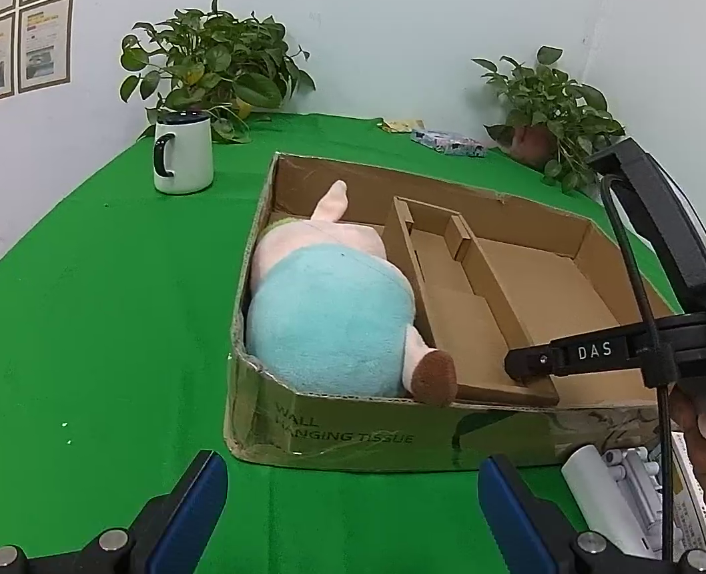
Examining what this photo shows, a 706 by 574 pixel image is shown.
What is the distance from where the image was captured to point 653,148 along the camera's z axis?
0.792 metres

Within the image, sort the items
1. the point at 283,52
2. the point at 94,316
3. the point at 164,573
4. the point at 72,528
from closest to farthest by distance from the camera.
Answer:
the point at 164,573, the point at 72,528, the point at 94,316, the point at 283,52

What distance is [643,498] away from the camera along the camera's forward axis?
213 mm

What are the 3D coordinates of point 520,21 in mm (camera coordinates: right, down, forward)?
(506, -843, 1001)

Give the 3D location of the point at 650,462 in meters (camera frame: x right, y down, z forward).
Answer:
(0.249, 0.135, 0.250)

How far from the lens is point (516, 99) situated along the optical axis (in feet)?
3.302

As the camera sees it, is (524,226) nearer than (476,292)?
No

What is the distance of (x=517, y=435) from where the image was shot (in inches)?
8.56

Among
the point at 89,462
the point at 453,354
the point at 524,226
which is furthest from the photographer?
the point at 524,226

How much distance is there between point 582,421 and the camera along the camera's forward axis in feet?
0.716

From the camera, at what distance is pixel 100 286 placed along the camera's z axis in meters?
0.341

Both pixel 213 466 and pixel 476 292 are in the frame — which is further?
pixel 476 292

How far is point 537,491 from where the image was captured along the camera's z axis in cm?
23.2

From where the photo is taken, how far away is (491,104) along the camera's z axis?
1.170 metres

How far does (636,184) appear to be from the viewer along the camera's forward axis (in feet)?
0.517

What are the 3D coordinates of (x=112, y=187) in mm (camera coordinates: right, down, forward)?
(-365, -164, 541)

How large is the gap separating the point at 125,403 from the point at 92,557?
213 millimetres

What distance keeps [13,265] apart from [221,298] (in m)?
0.275

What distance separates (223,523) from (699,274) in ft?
0.876

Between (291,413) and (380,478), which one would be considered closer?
(291,413)

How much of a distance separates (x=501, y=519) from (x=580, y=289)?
47.0cm

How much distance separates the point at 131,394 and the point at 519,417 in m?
0.252

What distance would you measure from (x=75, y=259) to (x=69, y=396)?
0.669ft
